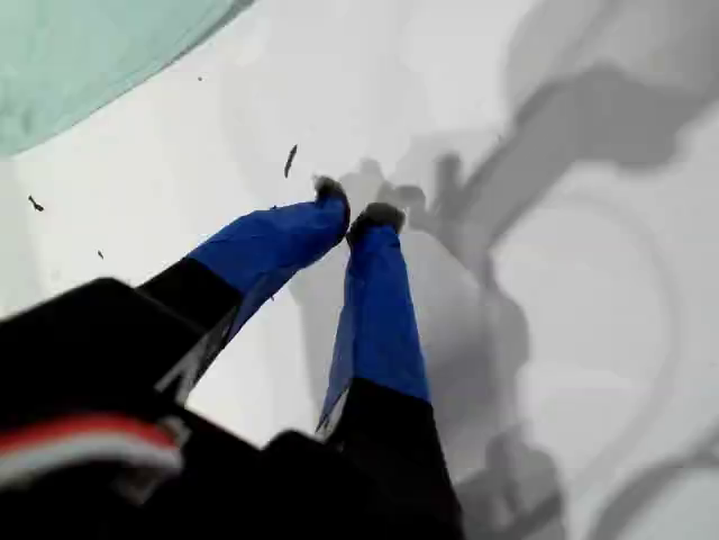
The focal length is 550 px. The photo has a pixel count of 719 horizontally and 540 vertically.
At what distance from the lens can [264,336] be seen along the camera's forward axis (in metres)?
0.19

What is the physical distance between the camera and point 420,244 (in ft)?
0.48

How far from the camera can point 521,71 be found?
121mm

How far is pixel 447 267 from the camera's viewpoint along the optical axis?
144mm

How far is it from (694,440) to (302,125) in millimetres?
125

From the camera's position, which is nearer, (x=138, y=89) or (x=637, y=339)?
(x=637, y=339)

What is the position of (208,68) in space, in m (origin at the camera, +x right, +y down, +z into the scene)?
(-0.046, -0.063, 0.173)

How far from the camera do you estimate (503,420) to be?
5.77 inches

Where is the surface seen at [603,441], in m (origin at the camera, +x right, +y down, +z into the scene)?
(0.060, 0.042, 0.135)

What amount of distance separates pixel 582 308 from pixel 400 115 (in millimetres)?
65

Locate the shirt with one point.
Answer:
(79, 57)

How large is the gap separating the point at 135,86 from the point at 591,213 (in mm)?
157

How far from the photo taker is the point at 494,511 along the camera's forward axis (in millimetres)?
154

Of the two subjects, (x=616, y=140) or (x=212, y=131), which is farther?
(x=212, y=131)

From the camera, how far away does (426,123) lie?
0.14m

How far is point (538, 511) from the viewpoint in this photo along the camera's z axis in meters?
0.15

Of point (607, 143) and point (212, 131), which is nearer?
point (607, 143)

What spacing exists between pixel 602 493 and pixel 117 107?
7.80 inches
